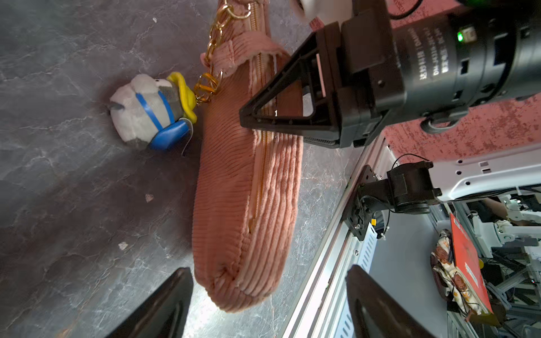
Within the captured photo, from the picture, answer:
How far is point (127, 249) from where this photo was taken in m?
0.188

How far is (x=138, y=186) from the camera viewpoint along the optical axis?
8.17 inches

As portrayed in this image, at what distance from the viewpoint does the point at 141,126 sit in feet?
0.615

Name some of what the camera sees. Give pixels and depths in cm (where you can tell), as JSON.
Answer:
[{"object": "gold clasp", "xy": [206, 86]}, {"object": "grey-and-white plush decoration", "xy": [146, 111], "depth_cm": 18.5}]

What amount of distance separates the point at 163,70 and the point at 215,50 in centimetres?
13.0

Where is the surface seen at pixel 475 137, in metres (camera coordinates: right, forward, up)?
(0.574, 0.525, 0.078)

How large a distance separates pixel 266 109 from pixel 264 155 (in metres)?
0.037

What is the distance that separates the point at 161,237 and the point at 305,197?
23.7 cm

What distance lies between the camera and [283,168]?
0.146 meters

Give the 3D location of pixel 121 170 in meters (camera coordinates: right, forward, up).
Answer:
(-0.157, 0.203, -0.003)

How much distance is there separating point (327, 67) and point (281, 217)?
97 millimetres

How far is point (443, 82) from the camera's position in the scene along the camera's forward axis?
103 mm

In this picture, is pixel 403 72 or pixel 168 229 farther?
pixel 168 229

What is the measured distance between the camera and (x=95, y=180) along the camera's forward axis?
188 millimetres

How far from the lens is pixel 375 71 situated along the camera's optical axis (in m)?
0.091

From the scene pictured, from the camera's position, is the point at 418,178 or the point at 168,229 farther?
the point at 418,178

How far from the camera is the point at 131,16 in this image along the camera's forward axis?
255 millimetres
